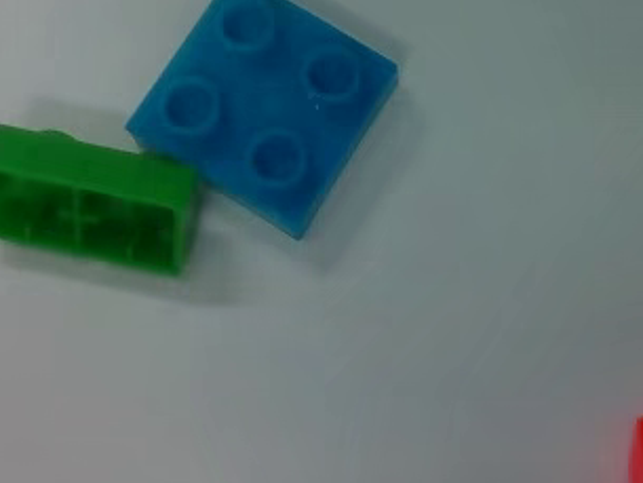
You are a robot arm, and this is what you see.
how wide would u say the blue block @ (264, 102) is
31 millimetres.
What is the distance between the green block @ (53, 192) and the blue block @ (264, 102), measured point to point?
34 millimetres.
